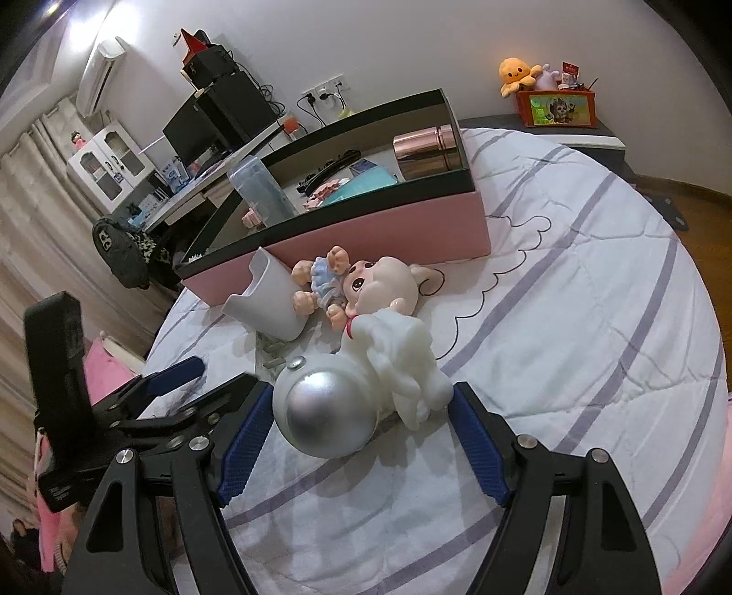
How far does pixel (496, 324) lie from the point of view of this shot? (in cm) 13.0 cm
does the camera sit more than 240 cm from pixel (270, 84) No
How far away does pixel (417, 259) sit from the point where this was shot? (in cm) 17.2 cm
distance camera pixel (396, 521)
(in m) 0.097 m
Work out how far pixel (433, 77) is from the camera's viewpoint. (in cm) 88.3 cm
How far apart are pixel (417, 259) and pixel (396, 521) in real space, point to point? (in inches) 5.7 in
